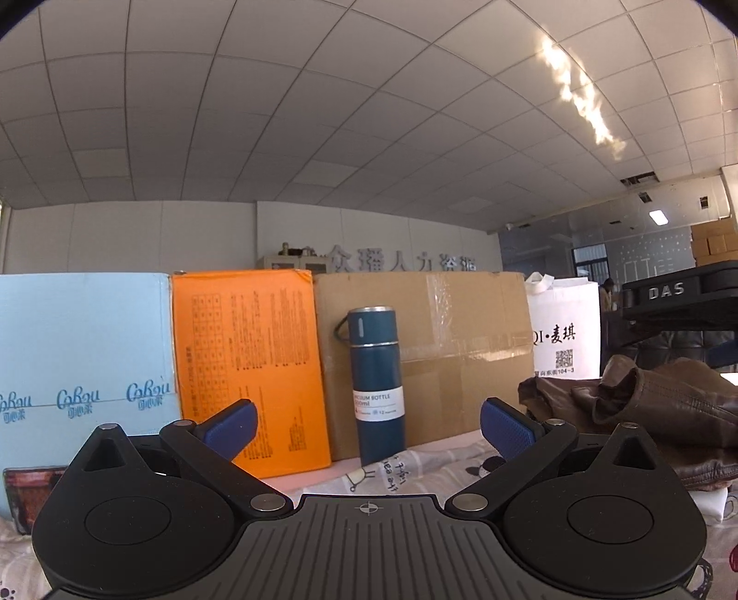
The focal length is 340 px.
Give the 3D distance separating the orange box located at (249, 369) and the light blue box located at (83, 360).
20.2 centimetres
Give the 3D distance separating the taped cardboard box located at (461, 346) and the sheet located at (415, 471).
23.4 centimetres
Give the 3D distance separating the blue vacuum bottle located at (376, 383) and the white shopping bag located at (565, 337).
48.8 centimetres
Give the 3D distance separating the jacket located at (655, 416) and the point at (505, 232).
639.4 centimetres
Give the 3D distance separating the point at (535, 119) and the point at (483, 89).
70.7 centimetres
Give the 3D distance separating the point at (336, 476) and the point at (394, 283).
27.4 centimetres
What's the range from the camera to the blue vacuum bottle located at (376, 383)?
39.3 centimetres
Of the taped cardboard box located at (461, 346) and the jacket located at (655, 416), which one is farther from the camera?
the taped cardboard box
